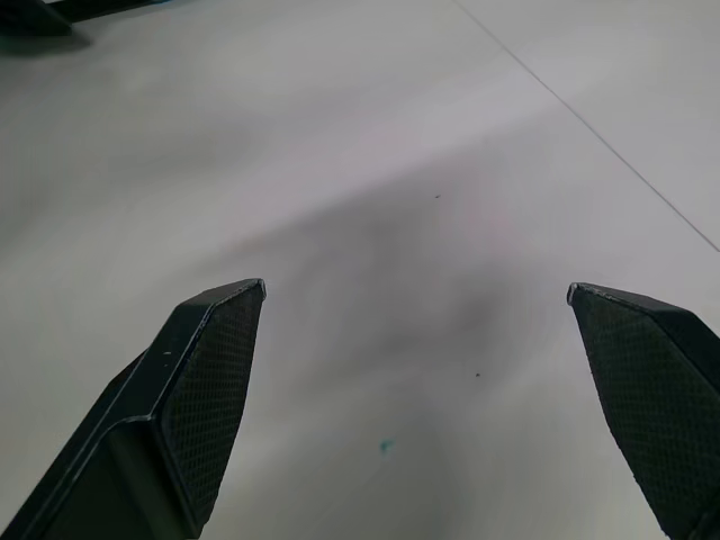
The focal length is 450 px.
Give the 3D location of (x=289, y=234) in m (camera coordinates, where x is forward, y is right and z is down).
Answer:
(0.211, -0.031, -0.017)

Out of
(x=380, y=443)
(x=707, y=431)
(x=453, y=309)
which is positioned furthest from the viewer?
(x=453, y=309)

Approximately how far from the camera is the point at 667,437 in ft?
0.224

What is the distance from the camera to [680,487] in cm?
6.6

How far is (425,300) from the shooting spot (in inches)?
7.73

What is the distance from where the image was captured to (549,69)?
29.0cm

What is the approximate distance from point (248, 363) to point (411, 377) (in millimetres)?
95

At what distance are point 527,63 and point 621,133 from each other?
0.248 ft

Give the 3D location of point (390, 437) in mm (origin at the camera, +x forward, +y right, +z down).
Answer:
(154, 13, 58)

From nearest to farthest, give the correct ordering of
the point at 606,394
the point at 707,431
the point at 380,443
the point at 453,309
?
1. the point at 707,431
2. the point at 606,394
3. the point at 380,443
4. the point at 453,309

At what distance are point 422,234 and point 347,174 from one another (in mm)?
51

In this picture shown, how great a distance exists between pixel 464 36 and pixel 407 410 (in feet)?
0.837

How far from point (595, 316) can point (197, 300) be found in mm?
79

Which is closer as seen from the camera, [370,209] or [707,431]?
[707,431]

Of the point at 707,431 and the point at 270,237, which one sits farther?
the point at 270,237

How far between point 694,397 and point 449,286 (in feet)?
0.456

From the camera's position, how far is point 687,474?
0.064 m

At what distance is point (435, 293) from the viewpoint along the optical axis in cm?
19.9

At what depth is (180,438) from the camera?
0.202ft

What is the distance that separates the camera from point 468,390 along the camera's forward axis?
0.166 metres

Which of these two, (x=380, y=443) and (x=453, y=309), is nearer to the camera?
(x=380, y=443)

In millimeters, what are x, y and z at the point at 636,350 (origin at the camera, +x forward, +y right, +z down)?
(77, 49, 14)

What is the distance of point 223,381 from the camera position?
76mm
